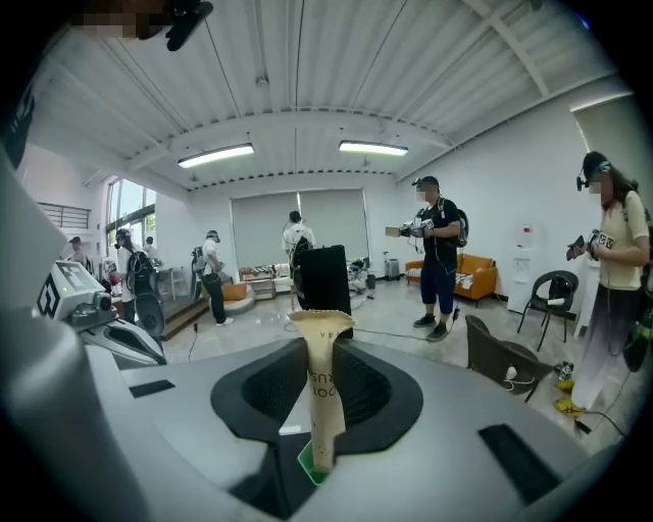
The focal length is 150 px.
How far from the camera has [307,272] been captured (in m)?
1.196

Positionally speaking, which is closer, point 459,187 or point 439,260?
point 439,260

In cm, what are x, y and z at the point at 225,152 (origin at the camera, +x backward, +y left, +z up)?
(-168.3, 135.8, 153.8)

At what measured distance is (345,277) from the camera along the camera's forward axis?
1.212 m

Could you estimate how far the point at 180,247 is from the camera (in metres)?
3.187

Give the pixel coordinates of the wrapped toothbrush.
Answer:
[323,382]

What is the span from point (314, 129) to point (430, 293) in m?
2.777

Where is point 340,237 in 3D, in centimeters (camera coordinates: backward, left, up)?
(-388.1, -43.1, 64.0)

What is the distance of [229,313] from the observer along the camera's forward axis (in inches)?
103.39

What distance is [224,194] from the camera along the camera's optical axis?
10.825 feet

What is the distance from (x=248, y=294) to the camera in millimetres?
3137

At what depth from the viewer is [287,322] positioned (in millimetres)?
2269

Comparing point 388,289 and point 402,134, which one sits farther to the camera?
point 388,289

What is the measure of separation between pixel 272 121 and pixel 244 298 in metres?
3.184

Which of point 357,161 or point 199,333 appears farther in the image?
point 357,161

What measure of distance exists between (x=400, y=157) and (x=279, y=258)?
373.0cm

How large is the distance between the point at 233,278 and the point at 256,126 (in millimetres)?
3263

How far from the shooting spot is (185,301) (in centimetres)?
279.0
